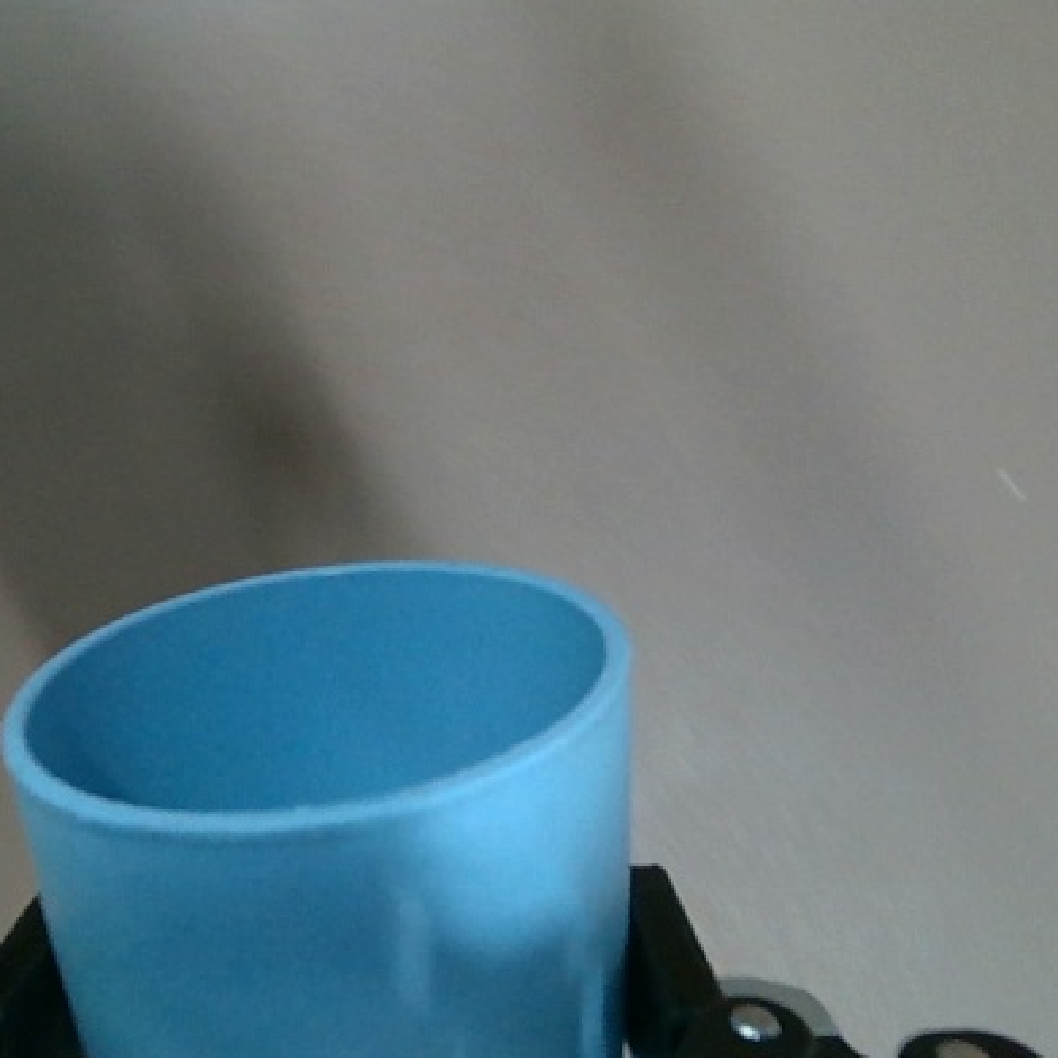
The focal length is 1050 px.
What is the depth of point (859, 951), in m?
0.28
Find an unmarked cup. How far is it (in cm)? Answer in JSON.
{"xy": [345, 956], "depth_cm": 11.7}
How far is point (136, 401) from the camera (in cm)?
26.3
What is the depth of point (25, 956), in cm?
12.9
